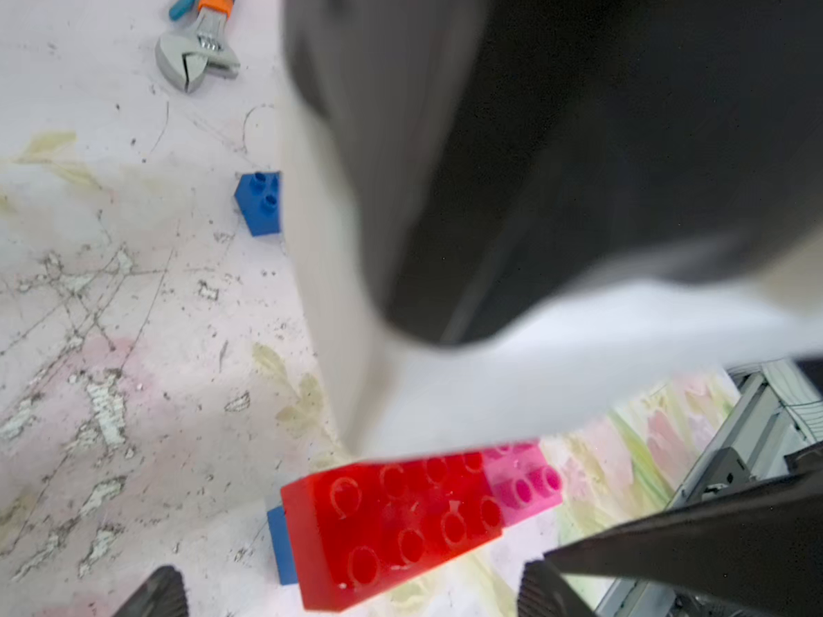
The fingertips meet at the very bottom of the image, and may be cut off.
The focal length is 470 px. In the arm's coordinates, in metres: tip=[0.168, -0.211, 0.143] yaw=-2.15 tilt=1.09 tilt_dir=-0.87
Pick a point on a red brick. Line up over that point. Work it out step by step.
Red brick: at (389, 530)
Where the gripper would land: (199, 607)
Gap right in the image ≈ 0.023 m
Gap up in the image ≈ 0.014 m
Image right, in the arm's axes = (cos(yaw), sin(yaw)) = (cos(-2.15), sin(-2.15)) = (-0.547, -0.837)
Image up, in the arm's axes = (-sin(yaw), cos(yaw)) = (0.837, -0.547)
Move = gap right * image right + gap up * image up = 0.023 * (-0.547, -0.837) + 0.014 * (0.837, -0.547) = (-0.001, -0.027) m
Goal = tip + move = (0.168, -0.211) + (-0.001, -0.027) = (0.167, -0.238) m
Length of the move = sqrt((-0.001)^2 + (-0.027)^2) = 0.027 m
Lined up before moving (within 0.02 m)? 0.027 >= 0.02, so no
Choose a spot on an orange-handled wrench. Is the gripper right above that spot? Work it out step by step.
Orange-handled wrench: at (206, 41)
Where the gripper would land: (199, 607)
Gap right in the image ≈ -0.054 m
Gap up in the image ≈ 0.327 m
Image right, in the arm's axes = (cos(yaw), sin(yaw)) = (cos(-2.15), sin(-2.15)) = (-0.547, -0.837)
Image up, in the arm's axes = (-sin(yaw), cos(yaw)) = (0.837, -0.547)
Move = gap right * image right + gap up * image up = -0.054 * (-0.547, -0.837) + 0.327 * (0.837, -0.547) = (0.303, -0.134) m
Goal = tip + move = (0.168, -0.211) + (0.303, -0.134) = (0.471, -0.345) m
Length of the move = sqrt(0.303^2 + (-0.134)^2) = 0.331 m
Lined up (within 0.02 m)? 0.331 >= 0.02, so no
